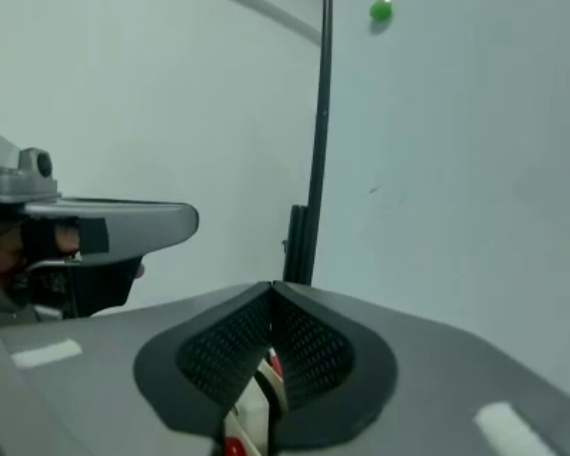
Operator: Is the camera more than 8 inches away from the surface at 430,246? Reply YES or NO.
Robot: NO
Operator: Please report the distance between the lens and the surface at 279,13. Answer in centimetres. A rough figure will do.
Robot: 71 centimetres
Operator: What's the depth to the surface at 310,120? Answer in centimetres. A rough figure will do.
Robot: 90 centimetres
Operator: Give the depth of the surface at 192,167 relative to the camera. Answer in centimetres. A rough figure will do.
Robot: 69 centimetres
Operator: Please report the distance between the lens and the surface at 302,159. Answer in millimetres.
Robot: 903 millimetres
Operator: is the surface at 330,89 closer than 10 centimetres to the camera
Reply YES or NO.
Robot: NO
